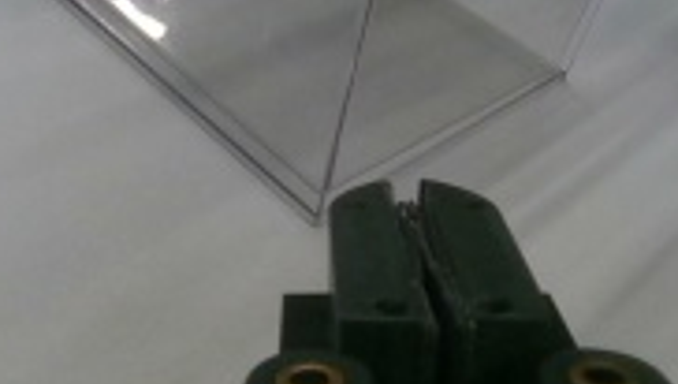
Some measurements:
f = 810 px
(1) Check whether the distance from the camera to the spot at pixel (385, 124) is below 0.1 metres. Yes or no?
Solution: No.
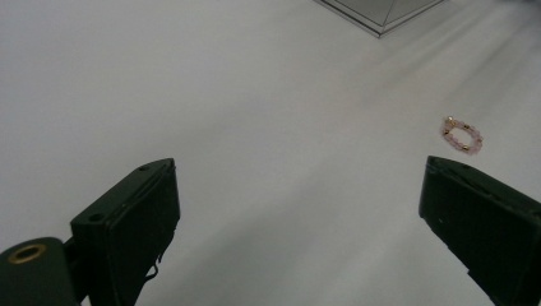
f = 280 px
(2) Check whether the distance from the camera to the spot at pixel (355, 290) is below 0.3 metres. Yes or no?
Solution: Yes.
